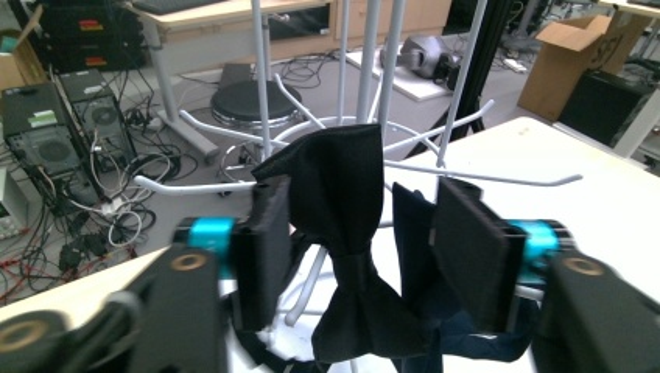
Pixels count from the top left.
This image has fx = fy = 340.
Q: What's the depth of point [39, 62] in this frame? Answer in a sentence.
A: Point [39, 62] has a depth from the camera of 195.1 cm.
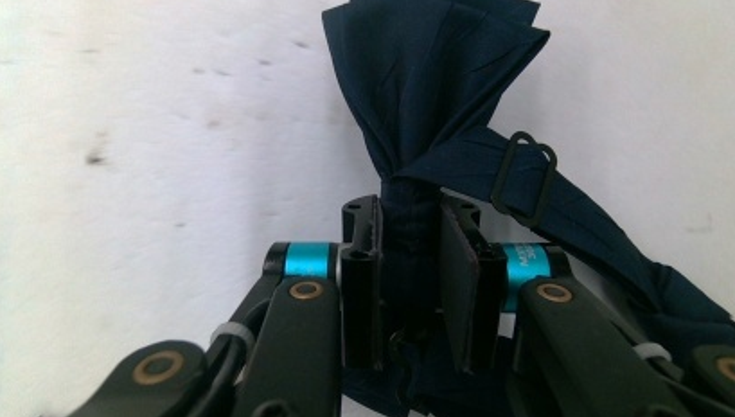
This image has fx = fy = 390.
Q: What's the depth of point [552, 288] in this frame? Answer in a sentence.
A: Point [552, 288] has a depth from the camera of 7.2 cm.
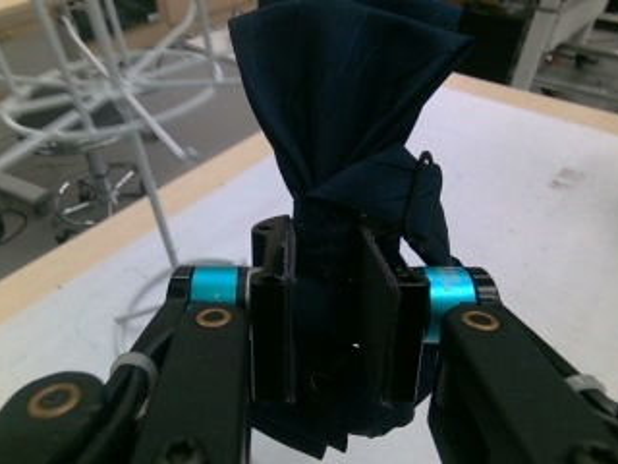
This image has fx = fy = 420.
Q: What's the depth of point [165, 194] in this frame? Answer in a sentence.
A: Point [165, 194] has a depth from the camera of 48.5 cm.
